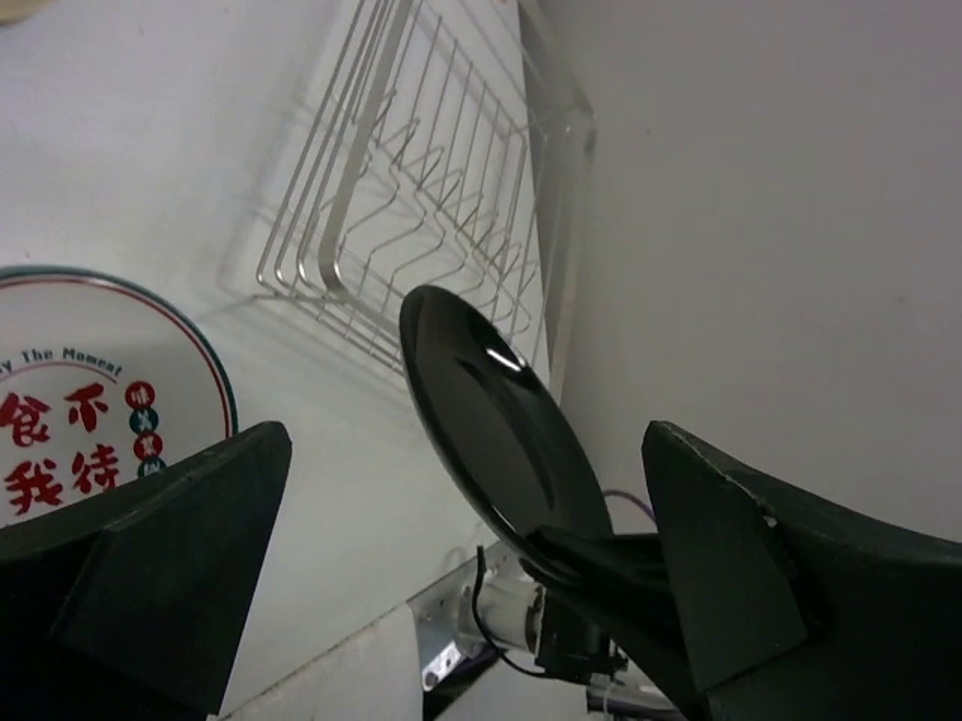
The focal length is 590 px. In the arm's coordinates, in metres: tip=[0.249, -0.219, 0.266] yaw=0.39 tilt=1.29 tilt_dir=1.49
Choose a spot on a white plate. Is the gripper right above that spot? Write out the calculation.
White plate: at (114, 389)
Going straight down, the gripper lands at: (37, 442)
Offset right in the picture ≈ 0.033 m
Offset up in the picture ≈ 0.028 m
Picture right, in the arm's axes = (cos(yaw), sin(yaw)) = (cos(0.39), sin(0.39)) = (0.925, 0.380)
Picture up, in the arm's axes = (-sin(yaw), cos(yaw)) = (-0.380, 0.925)
Move = offset right × picture right + offset up × picture up = 0.033 × (0.925, 0.380) + 0.028 × (-0.380, 0.925) = (0.020, 0.038) m
Target = tip + move = (0.249, -0.219) + (0.020, 0.038) = (0.269, -0.181) m
Distance to move = √(0.020² + 0.038²) = 0.043 m
Lined up (within 0.02 m)? 0.043 ≥ 0.02, so no
